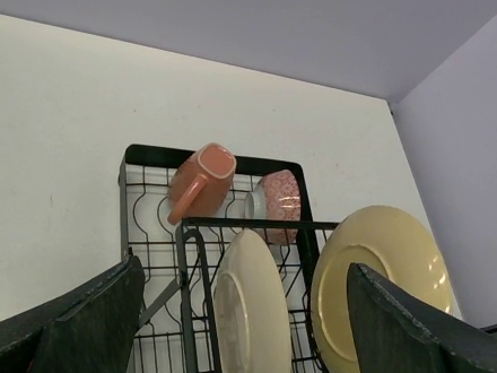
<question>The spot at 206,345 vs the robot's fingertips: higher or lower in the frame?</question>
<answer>lower</answer>
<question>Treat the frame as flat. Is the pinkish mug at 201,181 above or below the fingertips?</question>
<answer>above</answer>
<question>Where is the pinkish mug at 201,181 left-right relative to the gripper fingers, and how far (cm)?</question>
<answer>left: 7.5</answer>
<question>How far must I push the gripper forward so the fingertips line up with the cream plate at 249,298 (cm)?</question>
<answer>7.0</answer>
